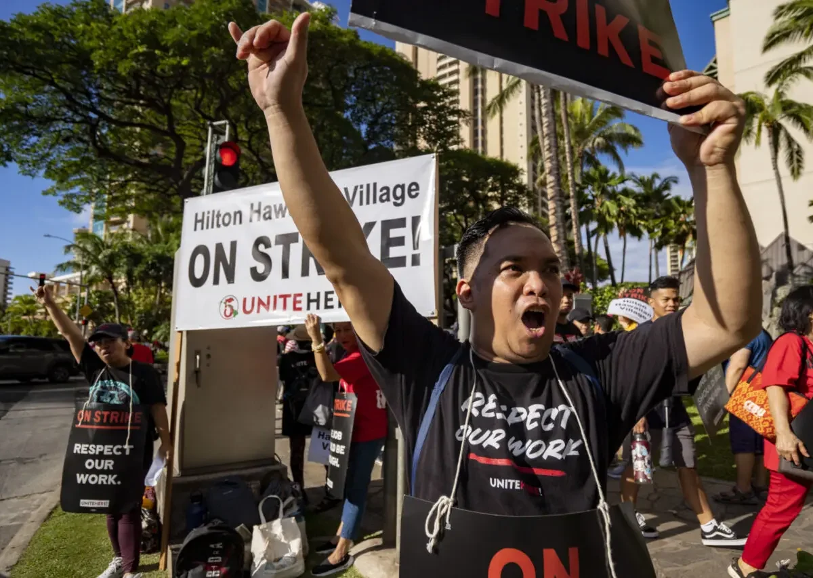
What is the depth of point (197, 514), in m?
4.098
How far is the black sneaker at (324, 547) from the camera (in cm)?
415.6
